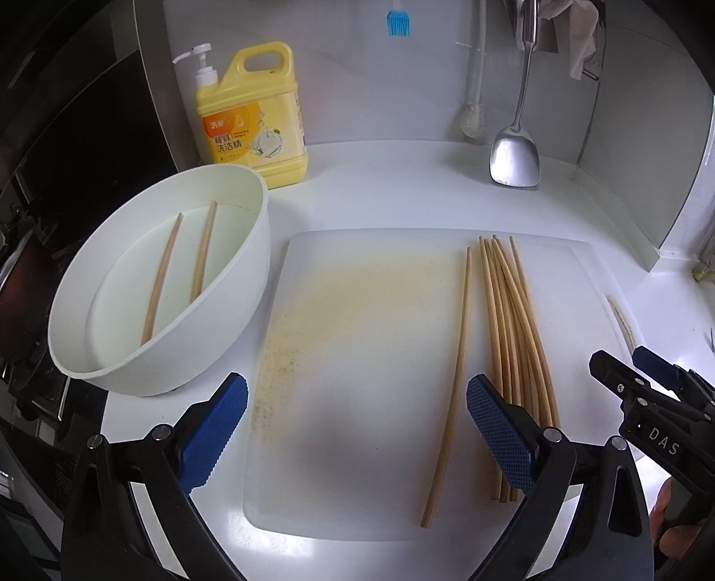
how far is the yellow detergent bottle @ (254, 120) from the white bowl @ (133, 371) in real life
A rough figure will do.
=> 32 cm
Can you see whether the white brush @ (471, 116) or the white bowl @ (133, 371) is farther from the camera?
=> The white brush
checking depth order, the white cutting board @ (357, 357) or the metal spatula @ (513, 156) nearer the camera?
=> The white cutting board
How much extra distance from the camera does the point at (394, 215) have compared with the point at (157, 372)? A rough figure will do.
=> 17 cm
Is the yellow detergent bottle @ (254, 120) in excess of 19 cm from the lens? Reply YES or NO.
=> YES
